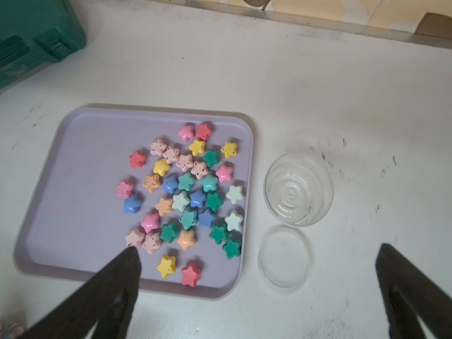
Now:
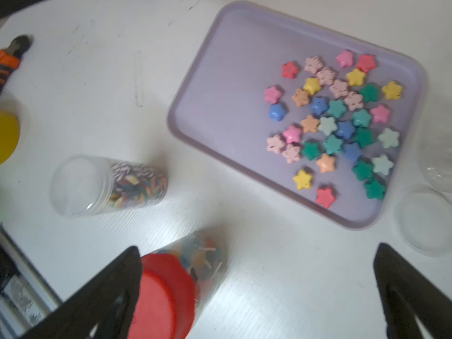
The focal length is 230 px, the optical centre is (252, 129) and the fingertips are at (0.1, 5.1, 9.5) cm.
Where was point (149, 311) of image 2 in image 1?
out of view
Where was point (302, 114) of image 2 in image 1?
[157, 198]
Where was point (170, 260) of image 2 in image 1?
out of view
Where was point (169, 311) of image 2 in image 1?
out of view
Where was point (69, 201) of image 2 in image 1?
out of view
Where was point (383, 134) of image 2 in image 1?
[229, 192]
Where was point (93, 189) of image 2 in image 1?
out of view
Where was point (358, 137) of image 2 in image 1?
[208, 203]
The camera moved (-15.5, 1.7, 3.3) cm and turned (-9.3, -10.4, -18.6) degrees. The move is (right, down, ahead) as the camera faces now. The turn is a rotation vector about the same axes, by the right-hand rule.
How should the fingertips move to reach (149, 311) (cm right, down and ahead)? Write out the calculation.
Same point in image 1: out of view, so can't triangulate
Depth ~ 17.4 cm
Right of the camera ~ -7.8 cm
Down from the camera ~ 12.9 cm
From the fingertips = (right, down, depth) - fingertips = (-7.8, 12.9, 17.4) - (0.1, 5.1, 9.5) = (-7.9, 7.8, 7.9) cm
Between the fingers? no
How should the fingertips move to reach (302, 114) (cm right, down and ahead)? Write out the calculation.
Same point in image 1: (157, 198)
Lens distortion: small
With the camera's turn undone = (157, 198) rotated by (9.3, 10.4, 18.6) degrees = (194, 132)
Shift in x = 194 - 302 = -108 px
Pixels from centre = 194 - 252 = -58 px
Depth = (focal length * move right - pixels from centre * move ahead) / shift = (230 * (-15.5) - (-58) * 3.3) / (-108) = (-3565 - (-191.4)) / (-108) = -3373.6 / (-108) = 31.2 cm
Right of the camera = (x - centre x) * depth / focal length = (302 - 252) * 31.2 / 230 = 6.8 cm
Down from the camera = (y - centre y) * depth / focal length = (114 - 129) * 31.2 / 230 = -2.0 cm
From the fingertips = (right, down, depth) - fingertips = (6.8, -2.0, 31.2) - (0.1, 5.1, 9.5) = (6.7, -7.1, 21.7) cm
Between the fingers? no
